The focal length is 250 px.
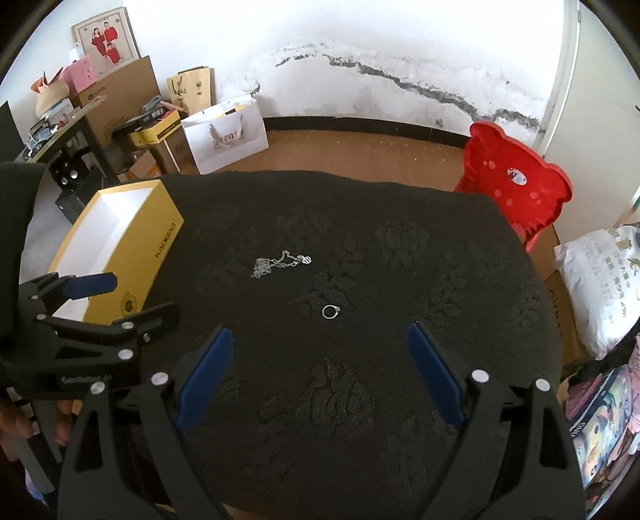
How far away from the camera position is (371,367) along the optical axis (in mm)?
270

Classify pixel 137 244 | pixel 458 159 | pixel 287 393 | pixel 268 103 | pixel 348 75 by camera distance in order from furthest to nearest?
1. pixel 268 103
2. pixel 458 159
3. pixel 348 75
4. pixel 137 244
5. pixel 287 393

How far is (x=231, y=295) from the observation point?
0.333m

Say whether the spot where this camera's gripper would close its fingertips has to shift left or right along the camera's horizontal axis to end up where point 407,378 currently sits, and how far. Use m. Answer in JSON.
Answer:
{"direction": "right", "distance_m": 0.102}

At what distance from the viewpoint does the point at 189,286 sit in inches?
13.58

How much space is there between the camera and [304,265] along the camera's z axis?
356 mm

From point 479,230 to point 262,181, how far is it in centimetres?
43.4

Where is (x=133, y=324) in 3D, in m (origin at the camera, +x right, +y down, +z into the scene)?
(-0.098, 0.033, 0.097)

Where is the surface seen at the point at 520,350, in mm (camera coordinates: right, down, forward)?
(291, 129, 252)

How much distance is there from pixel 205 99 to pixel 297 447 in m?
1.788

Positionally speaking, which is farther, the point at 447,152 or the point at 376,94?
the point at 447,152

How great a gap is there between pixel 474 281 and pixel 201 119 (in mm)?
1423

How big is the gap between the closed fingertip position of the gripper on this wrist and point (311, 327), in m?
0.180

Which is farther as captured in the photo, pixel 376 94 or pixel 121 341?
pixel 376 94

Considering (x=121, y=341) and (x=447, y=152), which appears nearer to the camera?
(x=121, y=341)

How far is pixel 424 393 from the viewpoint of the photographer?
0.245 m

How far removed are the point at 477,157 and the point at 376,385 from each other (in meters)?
0.641

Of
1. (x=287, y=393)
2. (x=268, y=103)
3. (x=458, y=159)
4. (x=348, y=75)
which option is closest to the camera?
(x=287, y=393)

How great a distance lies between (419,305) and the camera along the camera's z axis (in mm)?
310

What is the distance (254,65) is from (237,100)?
295mm

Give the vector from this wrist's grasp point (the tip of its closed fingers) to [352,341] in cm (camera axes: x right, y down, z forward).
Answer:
(3.7, 6.1, 16.0)

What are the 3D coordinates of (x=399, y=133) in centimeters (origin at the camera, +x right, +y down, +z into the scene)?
(50.6, -83.1, 137.6)

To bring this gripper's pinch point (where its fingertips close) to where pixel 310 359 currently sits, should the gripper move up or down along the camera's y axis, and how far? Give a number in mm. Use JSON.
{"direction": "down", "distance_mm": 80}

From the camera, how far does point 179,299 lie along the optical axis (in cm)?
33.1

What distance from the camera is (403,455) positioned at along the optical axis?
20.4 centimetres

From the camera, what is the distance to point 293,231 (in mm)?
393

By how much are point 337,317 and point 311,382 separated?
89mm
